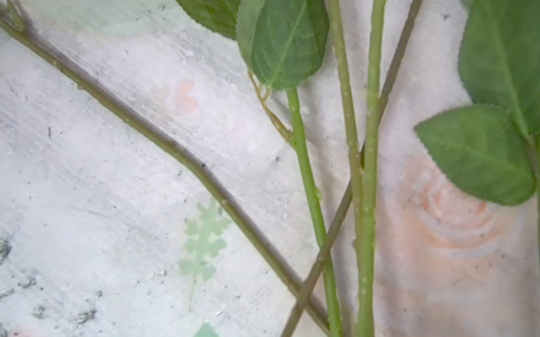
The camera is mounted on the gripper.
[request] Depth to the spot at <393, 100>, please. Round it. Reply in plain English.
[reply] The spot at <393, 100> appears at a camera distance of 6 in.
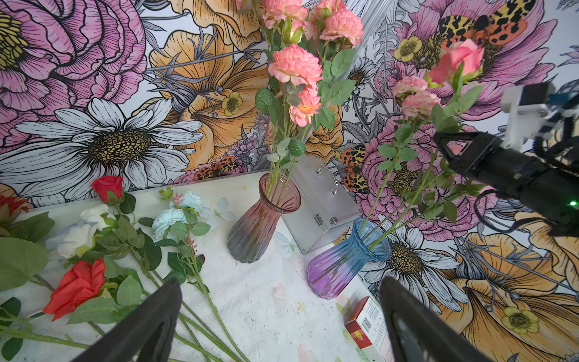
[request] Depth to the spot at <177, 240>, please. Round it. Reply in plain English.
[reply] The spot at <177, 240> appears at a camera distance of 18 in.
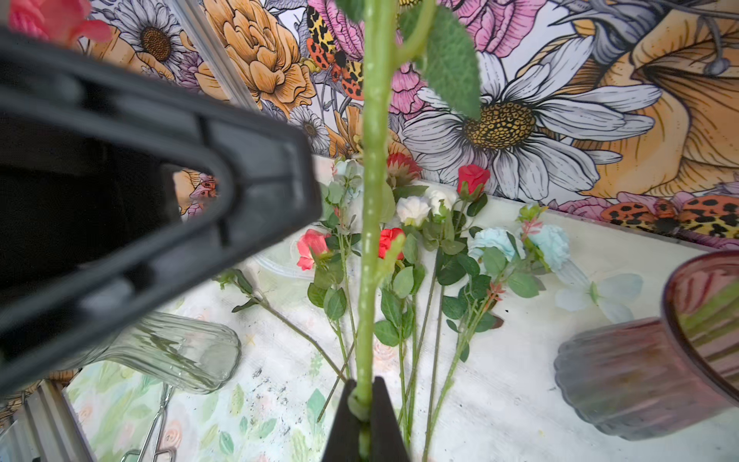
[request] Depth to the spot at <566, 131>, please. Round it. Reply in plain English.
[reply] The spot at <566, 131> appears at a camera distance of 14 in.
